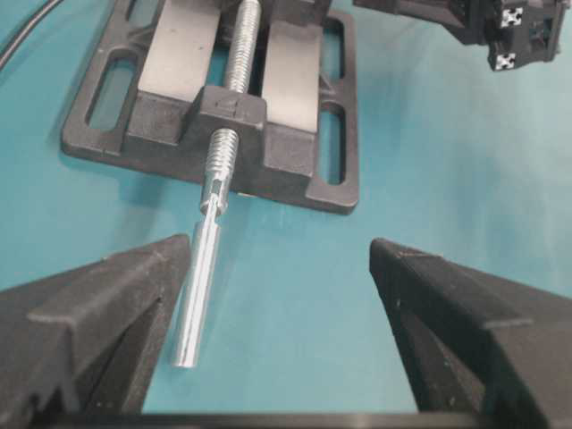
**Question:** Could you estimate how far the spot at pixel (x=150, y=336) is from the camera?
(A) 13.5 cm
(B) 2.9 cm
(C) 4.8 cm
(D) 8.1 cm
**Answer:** A

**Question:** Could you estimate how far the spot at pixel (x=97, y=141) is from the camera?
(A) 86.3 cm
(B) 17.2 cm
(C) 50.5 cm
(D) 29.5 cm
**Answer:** D

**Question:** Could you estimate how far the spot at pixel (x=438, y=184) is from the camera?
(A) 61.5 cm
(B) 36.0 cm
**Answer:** B

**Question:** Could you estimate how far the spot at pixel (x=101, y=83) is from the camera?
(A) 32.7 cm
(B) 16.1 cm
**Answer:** A

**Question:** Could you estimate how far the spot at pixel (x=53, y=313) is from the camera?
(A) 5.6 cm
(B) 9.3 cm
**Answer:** B

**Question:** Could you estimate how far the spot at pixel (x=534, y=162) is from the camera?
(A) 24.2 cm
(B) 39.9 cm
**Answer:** B

